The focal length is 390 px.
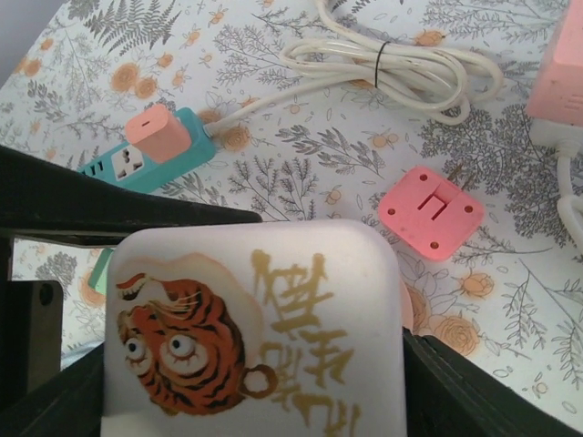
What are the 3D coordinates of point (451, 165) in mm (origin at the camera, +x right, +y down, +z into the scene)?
(127, -43, 323)

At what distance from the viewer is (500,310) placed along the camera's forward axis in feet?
0.928

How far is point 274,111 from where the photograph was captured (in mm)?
386

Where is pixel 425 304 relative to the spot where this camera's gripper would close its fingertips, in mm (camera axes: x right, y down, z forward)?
(104, 29, 202)

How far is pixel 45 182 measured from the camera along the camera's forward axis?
3.33 inches

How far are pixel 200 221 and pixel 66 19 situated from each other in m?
0.594

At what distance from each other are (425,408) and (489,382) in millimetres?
16

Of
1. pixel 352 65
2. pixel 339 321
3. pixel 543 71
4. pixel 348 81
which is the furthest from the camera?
pixel 348 81

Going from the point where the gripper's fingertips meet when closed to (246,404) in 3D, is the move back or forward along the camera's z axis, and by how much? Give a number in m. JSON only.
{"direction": "back", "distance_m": 0.031}

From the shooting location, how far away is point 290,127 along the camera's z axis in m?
0.375

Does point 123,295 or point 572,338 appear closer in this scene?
point 123,295

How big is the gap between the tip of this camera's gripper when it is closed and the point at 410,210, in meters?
0.234

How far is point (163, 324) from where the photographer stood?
6.9cm

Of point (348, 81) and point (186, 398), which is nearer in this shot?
point (186, 398)

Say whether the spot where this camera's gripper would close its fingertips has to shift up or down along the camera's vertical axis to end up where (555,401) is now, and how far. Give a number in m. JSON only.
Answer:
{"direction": "down", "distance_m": 0.082}

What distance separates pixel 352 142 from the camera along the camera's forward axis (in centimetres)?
35.2

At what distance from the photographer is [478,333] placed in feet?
0.926

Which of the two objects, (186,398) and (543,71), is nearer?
(186,398)

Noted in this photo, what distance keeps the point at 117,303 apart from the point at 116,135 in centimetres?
41.7

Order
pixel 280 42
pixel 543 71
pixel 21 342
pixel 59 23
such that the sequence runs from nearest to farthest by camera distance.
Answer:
pixel 21 342, pixel 543 71, pixel 280 42, pixel 59 23

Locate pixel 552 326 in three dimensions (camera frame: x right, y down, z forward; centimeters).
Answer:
(17.3, 7.2, 27.2)

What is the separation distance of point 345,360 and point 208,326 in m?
0.024

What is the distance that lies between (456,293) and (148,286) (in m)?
0.270

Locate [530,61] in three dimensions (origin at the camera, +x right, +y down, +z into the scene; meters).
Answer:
(0.193, -0.127, 0.331)

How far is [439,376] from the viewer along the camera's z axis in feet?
0.246

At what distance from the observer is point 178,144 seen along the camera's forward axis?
0.350 meters

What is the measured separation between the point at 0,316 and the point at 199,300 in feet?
0.276
